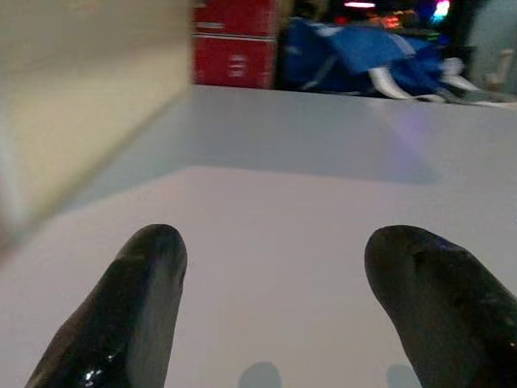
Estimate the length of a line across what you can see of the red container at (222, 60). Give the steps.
Real span ~ 16.0 cm
Edges: (195, 59), (272, 63)
Span in the image = sqrt((272 - 195)**2 + (63 - 59)**2) = 77 px
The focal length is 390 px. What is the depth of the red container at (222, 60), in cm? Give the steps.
Depth = focal length * real span / span in the image = 390 * 16.0 / 77 = 81.0 cm
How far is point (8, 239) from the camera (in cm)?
24.4
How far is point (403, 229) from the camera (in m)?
0.09
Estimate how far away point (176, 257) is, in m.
0.09
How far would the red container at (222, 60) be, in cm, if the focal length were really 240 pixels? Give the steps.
Depth = focal length * real span / span in the image = 240 * 16.0 / 77 = 49.9 cm
